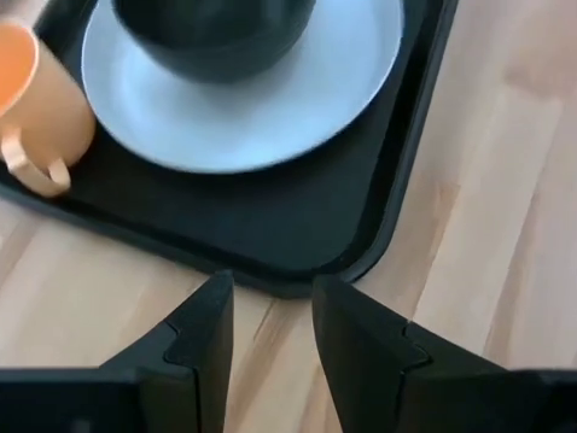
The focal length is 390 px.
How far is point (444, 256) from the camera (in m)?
0.259
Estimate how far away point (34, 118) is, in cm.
25.0
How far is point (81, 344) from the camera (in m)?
0.283
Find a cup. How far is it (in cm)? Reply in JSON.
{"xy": [1, 91], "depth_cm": 29.1}
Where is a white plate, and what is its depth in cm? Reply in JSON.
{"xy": [203, 129], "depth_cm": 31.2}
